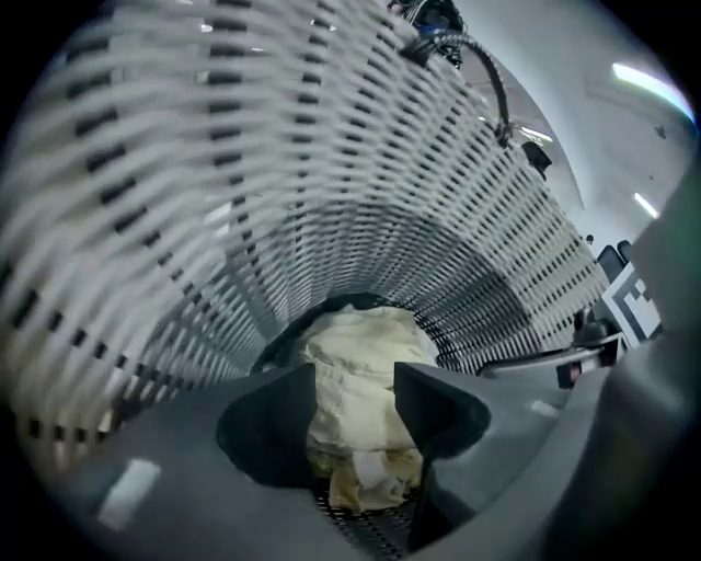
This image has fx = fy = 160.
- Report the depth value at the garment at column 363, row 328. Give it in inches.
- Somewhere near 9.3 inches.
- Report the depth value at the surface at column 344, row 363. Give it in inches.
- Somewhere near 7.1 inches.
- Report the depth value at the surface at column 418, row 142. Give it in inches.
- Somewhere near 4.0 inches.
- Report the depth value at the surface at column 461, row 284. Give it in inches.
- Somewhere near 9.1 inches.
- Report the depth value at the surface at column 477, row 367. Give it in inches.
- Somewhere near 9.7 inches.
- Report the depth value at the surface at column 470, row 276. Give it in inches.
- Somewhere near 8.6 inches.
